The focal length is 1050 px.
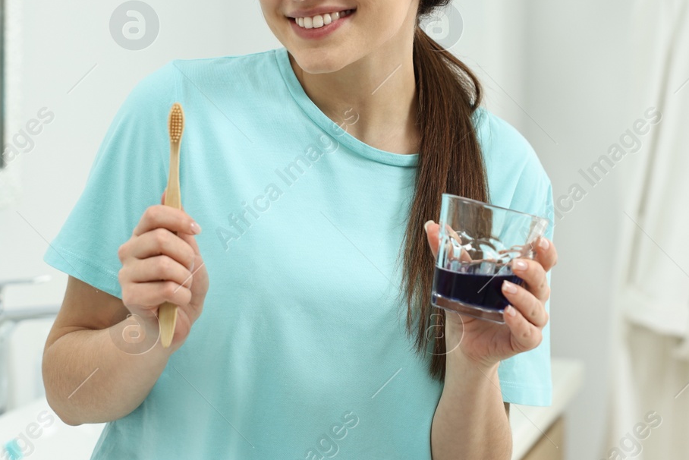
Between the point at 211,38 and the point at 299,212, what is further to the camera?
the point at 211,38

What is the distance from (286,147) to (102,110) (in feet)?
2.66

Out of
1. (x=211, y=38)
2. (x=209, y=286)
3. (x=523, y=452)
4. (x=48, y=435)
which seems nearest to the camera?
(x=209, y=286)

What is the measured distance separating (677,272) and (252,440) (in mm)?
1174

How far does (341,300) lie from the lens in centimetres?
91

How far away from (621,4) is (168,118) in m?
1.53

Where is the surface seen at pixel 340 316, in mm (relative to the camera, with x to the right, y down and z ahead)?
(-4, 75, 912)

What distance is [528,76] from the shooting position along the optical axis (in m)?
2.26

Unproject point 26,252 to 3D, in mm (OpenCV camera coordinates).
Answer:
(-462, 33, 1503)

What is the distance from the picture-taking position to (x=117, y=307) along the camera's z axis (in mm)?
908

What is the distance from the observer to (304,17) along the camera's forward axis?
0.89m

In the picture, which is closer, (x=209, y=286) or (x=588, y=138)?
(x=209, y=286)

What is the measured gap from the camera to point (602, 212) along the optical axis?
224cm

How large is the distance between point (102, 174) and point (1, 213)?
1.98 ft

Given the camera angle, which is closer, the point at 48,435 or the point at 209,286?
the point at 209,286

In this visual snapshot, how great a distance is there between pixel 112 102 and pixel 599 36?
1.07 m

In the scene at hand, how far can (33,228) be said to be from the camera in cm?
151

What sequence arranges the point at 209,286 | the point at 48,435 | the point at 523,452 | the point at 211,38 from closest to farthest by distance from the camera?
the point at 209,286
the point at 48,435
the point at 523,452
the point at 211,38

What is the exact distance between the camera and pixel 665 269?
1869 mm

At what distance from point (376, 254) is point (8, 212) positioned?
2.34 feet

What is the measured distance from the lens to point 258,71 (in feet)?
3.20

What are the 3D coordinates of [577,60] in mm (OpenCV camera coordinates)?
(492, -359, 2223)

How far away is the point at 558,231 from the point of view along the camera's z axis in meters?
2.29
